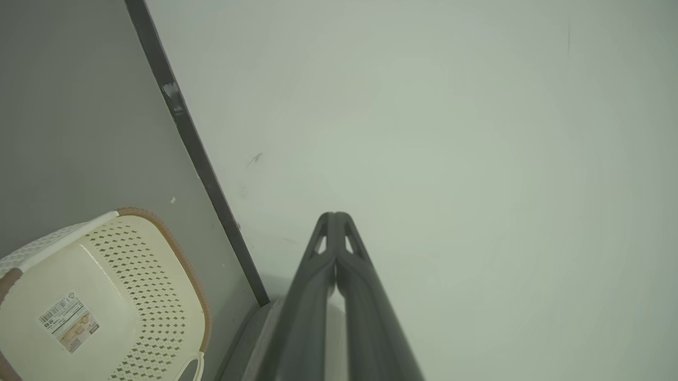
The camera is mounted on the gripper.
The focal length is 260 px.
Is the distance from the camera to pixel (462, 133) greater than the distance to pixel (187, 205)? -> no
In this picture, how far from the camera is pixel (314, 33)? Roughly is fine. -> 480 mm
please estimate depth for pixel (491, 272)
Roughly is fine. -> 655 mm
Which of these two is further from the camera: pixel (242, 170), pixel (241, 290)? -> pixel (241, 290)
